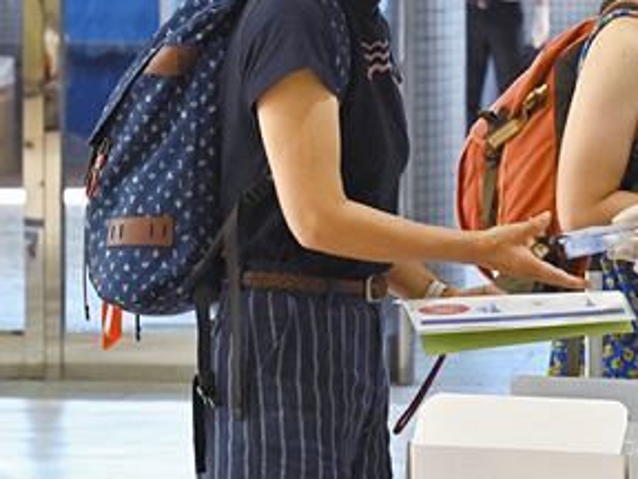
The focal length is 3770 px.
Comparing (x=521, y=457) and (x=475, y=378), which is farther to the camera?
(x=475, y=378)

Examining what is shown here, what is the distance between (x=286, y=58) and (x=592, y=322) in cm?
52

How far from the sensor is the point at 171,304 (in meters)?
5.00

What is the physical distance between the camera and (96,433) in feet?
35.7

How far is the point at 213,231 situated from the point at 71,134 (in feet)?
23.7

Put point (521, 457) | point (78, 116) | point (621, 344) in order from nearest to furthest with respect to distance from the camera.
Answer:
point (521, 457) → point (621, 344) → point (78, 116)

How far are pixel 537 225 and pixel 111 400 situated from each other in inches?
264

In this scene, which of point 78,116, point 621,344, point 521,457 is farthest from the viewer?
point 78,116

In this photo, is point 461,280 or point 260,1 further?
point 461,280

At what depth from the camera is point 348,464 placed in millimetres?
5047

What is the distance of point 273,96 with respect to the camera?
15.6 ft

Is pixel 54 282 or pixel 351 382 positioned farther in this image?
pixel 54 282

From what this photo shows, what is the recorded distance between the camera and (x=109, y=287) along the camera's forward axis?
16.2ft

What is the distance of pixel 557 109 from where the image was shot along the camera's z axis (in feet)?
19.9

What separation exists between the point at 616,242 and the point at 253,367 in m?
0.61

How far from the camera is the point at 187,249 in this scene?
4927mm

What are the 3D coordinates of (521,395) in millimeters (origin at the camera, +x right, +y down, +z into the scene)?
(268, 207, 4985)

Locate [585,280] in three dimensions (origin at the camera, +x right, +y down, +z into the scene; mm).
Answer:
(397, 61, 5595)

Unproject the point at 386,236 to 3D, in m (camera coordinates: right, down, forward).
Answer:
(0.09, 0.00, 4.79)

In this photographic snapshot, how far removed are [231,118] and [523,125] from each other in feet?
4.16

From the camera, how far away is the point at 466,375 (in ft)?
40.4

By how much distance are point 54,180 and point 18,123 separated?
239 mm

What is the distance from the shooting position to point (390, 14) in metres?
11.9
